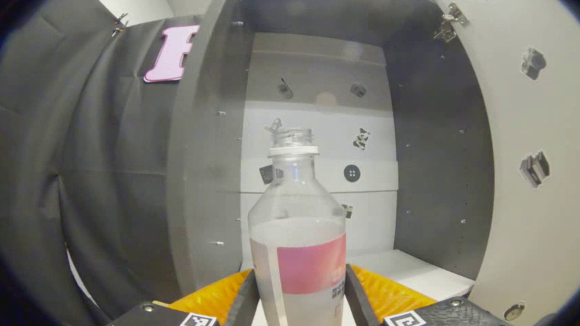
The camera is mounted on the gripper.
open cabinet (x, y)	(316, 114)
